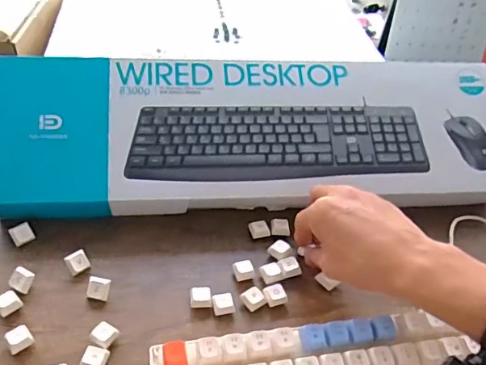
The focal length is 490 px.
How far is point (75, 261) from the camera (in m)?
0.431
